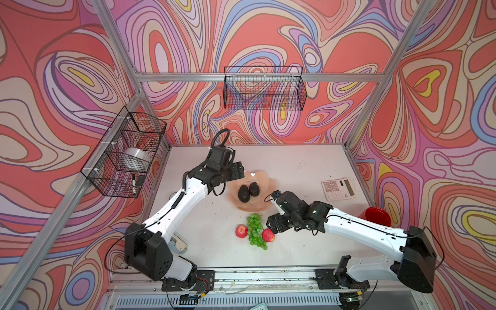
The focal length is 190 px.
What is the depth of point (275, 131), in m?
1.218
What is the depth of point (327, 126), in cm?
117.7
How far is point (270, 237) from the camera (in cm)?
81.4
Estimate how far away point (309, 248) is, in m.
0.838
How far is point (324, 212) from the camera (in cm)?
55.2
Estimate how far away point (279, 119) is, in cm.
114.2
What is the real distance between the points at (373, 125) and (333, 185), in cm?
40.3
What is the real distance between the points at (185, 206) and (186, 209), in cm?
1.0
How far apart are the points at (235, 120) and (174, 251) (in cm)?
75.4
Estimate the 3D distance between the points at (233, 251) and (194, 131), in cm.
74.4
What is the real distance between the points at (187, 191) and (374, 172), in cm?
99.3
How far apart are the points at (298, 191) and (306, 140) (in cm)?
40.8
